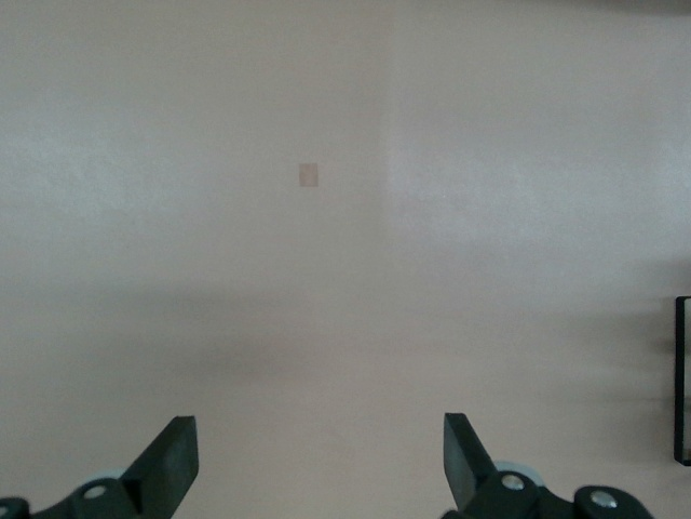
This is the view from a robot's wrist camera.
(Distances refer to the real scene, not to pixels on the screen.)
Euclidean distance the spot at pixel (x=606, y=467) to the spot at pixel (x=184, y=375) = 58 centimeters
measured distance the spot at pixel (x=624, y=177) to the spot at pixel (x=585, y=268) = 13 centimeters
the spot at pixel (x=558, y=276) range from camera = 55 centimeters
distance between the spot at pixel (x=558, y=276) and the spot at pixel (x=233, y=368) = 44 centimeters
